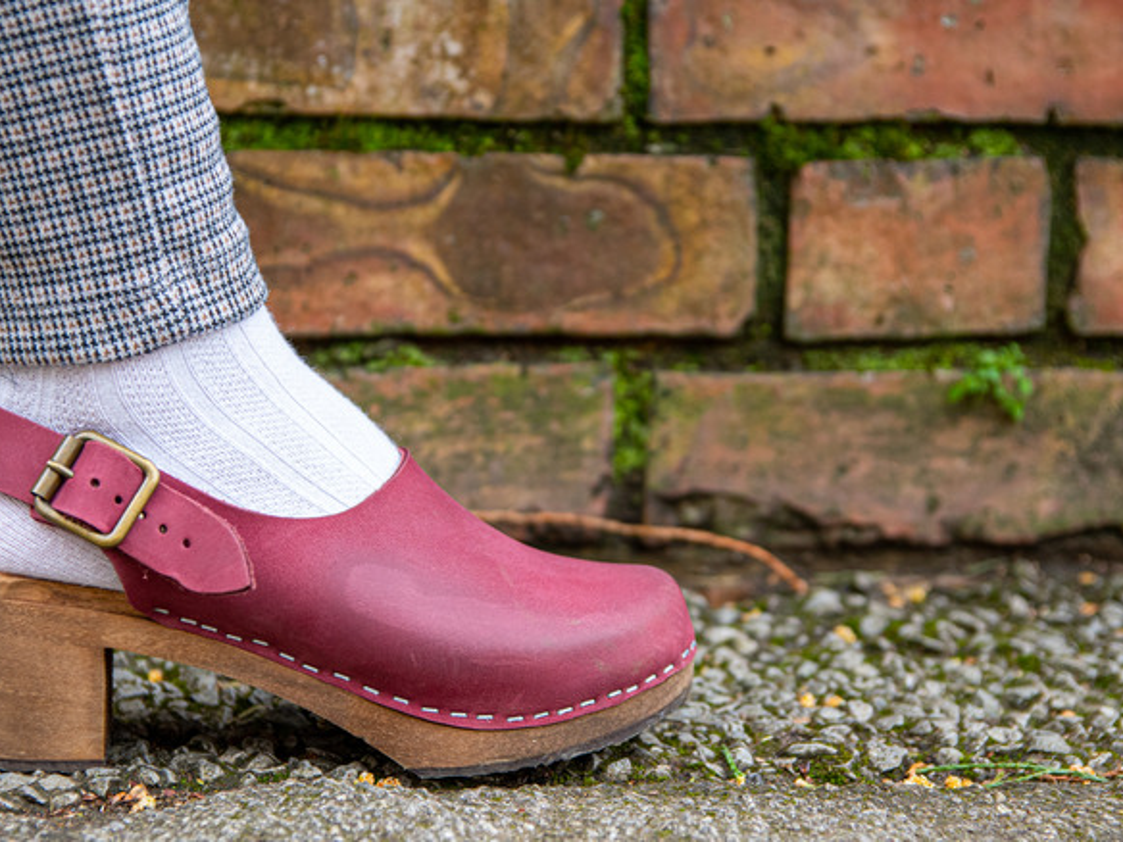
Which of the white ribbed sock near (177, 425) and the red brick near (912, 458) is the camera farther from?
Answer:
The red brick.
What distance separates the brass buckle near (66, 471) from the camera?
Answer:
Approximately 430 millimeters.
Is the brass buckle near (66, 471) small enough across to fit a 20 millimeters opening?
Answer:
No.
